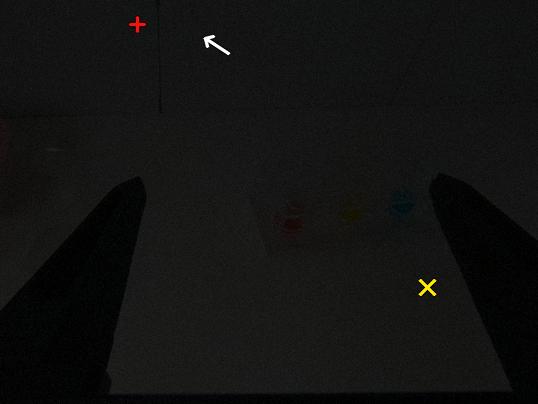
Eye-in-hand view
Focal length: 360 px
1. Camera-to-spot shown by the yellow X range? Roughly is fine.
17 in.
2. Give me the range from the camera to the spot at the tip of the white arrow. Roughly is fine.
18 in.
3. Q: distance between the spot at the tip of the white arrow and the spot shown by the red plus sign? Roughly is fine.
3 in.
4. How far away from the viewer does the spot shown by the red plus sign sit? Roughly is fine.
16 in.
